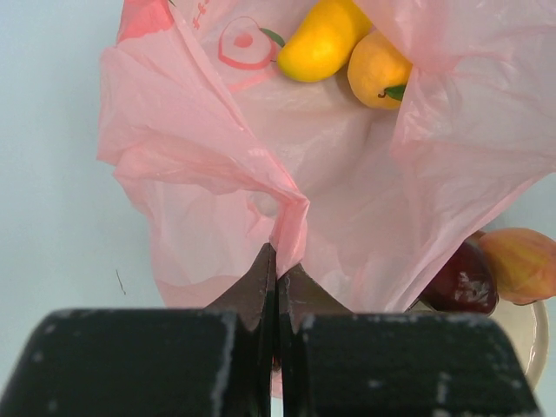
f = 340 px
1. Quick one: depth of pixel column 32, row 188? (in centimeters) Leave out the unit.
31.8
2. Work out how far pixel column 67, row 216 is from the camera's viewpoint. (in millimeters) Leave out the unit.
318
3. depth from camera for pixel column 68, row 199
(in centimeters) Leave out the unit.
32.0
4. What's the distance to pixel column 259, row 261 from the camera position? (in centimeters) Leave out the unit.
12.0
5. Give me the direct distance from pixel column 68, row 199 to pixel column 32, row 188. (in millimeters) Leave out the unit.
34
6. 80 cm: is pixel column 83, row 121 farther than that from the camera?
no
